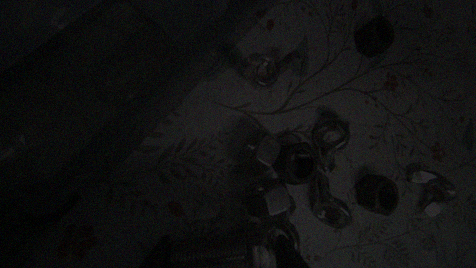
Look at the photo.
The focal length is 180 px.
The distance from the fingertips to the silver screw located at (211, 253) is 0.3 in.
